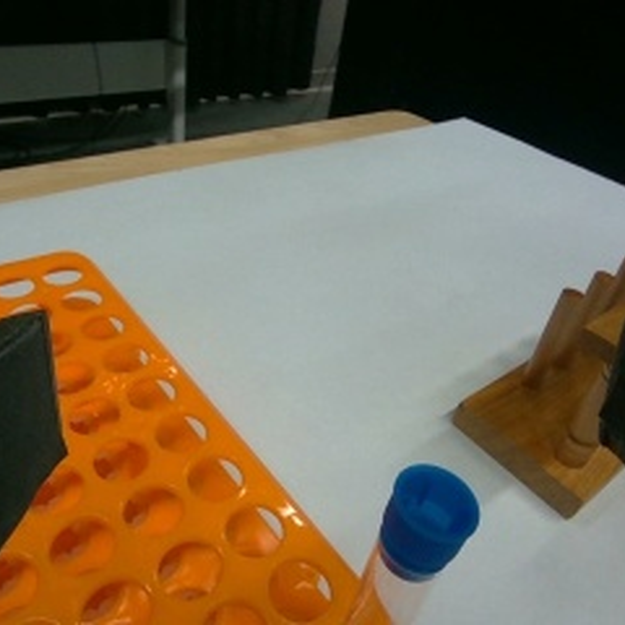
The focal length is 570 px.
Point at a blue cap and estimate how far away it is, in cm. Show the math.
Location: (430, 514)
Endpoints: (391, 561), (457, 477)
Apparent span = sqrt((457 - 391)^2 + (561 - 477)^2) = 107 px
Physical span ≈ 2.1 cm
Depth = focal length * physical span / apparent span = 570 * 2.1 / 107 = 11.2 cm
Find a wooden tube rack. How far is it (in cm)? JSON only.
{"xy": [527, 417], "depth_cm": 27.5}
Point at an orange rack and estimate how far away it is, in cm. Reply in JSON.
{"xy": [167, 537], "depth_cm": 16.7}
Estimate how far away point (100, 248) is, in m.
0.375
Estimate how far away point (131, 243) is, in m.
0.386
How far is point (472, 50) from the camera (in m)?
1.204
